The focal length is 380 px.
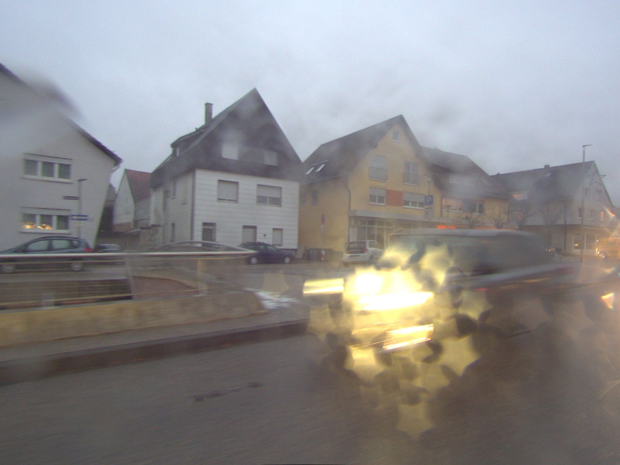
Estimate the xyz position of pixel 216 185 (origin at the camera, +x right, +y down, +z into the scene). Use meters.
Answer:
(-6.81, -3.31, 27.72)

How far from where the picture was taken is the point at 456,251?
21.8 ft

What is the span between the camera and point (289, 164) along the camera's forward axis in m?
30.9

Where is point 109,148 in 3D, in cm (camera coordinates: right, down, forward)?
(-1183, -474, 2242)

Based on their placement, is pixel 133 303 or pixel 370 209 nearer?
pixel 133 303

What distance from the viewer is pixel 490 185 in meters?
44.2

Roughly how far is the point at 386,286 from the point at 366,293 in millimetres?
319

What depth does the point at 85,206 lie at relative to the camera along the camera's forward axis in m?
22.0

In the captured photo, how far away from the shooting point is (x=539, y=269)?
5.39m

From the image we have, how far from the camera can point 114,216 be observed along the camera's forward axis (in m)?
48.8

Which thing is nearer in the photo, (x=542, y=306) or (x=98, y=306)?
(x=542, y=306)

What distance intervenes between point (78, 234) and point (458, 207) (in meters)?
34.7

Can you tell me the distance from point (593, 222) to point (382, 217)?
36.2 metres

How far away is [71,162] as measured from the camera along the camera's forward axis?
21.6 m

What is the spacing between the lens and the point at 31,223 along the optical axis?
2065 centimetres

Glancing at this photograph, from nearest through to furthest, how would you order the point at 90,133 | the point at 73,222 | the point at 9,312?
the point at 9,312, the point at 73,222, the point at 90,133

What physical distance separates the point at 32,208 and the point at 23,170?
195cm

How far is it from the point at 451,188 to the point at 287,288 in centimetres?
3484

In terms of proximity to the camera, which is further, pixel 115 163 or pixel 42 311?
pixel 115 163

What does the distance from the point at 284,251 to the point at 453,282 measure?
2370cm

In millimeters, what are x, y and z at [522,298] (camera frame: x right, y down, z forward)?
(2800, 835, 5044)

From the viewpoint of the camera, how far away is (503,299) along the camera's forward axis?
182 inches

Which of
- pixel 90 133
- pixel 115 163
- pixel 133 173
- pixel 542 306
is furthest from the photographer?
pixel 133 173
